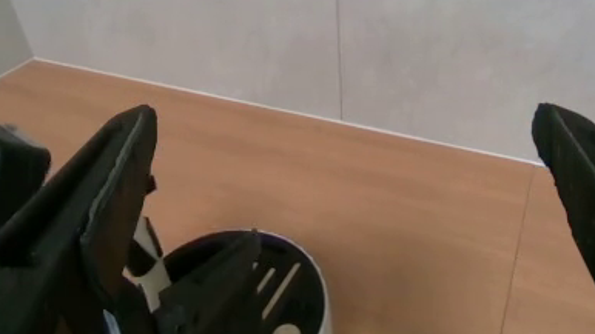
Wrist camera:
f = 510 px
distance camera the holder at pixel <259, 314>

35.7 centimeters from the camera.

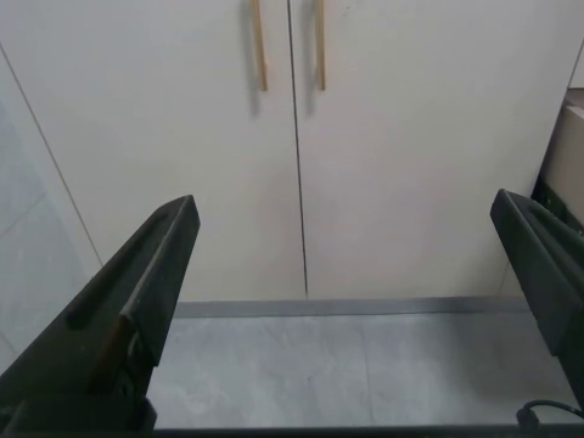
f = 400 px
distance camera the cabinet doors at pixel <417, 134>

62.2 centimeters from the camera.

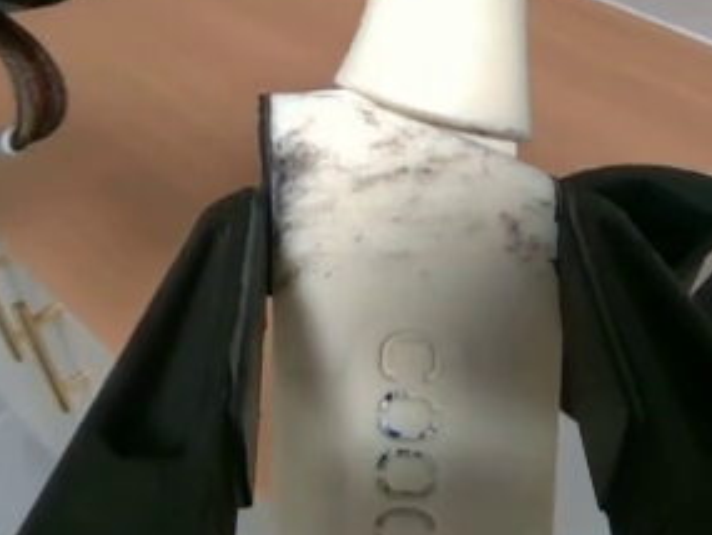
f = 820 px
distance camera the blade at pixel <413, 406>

12.2 centimeters from the camera.

